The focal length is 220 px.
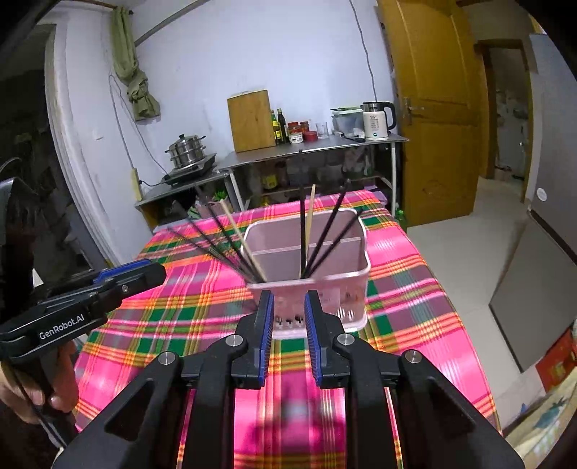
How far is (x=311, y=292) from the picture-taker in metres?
0.120

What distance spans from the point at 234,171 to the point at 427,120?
1.329 m

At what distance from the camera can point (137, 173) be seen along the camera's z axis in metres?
1.295

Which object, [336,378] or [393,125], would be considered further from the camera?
[393,125]

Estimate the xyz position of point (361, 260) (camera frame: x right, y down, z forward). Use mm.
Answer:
(93, 22, 266)

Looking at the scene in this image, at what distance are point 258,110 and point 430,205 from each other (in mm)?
1483

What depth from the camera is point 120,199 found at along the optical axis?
3.768ft

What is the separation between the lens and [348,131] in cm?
133.8

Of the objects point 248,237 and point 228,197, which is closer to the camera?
point 248,237

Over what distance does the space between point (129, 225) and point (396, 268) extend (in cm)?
155.2

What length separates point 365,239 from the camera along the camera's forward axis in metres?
0.248

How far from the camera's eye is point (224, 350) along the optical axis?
74mm

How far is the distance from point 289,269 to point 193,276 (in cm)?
27.9

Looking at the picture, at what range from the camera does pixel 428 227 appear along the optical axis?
1.511 meters

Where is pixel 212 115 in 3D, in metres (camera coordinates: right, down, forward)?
(-0.576, -0.979, 1.440)

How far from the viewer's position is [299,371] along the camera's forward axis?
0.256 m

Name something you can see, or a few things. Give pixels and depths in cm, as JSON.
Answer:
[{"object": "pink divided utensil holder", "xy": [339, 289], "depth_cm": 24.5}, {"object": "yellow door", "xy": [433, 108], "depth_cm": 104.4}]

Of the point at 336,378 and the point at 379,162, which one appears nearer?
the point at 336,378
